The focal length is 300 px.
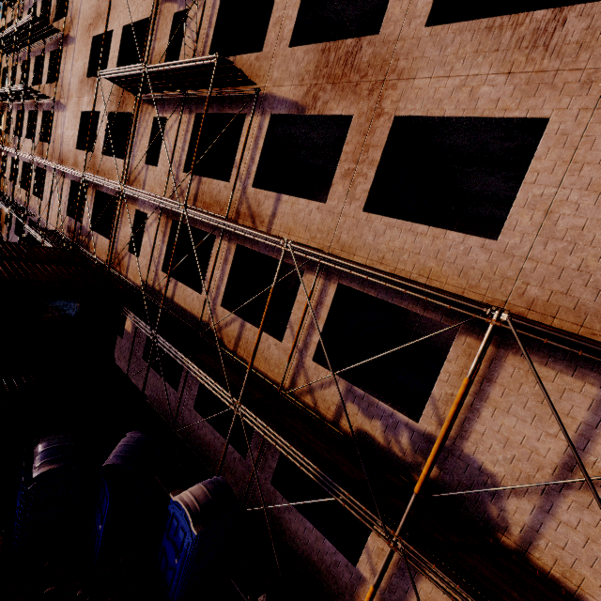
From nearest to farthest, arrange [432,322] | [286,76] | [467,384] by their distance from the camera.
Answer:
1. [467,384]
2. [286,76]
3. [432,322]

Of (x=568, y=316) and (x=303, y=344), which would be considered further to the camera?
(x=303, y=344)

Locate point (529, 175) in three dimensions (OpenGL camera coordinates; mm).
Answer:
(4099, 2247, -5387)

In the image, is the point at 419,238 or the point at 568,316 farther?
the point at 419,238

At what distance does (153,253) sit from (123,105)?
26.5 ft

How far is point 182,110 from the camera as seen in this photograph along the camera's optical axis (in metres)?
11.3

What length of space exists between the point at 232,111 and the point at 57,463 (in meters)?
10.9

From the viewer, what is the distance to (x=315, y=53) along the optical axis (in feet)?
26.6

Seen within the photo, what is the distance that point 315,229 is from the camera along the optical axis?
8.03 m

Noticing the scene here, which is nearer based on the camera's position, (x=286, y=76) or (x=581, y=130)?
(x=581, y=130)

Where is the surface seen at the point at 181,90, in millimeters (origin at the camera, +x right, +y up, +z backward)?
(-4379, 7737, -11078)

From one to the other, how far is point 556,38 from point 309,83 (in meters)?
5.35

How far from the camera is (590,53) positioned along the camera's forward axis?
195 inches

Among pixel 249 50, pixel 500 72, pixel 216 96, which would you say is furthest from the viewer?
pixel 249 50

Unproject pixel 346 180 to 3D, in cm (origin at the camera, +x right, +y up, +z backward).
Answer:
(116, 299, -750)

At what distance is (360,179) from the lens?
7297mm

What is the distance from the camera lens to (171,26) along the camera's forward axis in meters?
12.3

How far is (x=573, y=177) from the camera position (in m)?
5.04

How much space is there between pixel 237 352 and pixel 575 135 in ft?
30.3

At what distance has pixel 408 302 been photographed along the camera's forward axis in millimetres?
6578

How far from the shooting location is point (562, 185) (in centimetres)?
512

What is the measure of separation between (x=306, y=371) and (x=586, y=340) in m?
5.71

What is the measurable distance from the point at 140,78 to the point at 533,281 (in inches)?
561
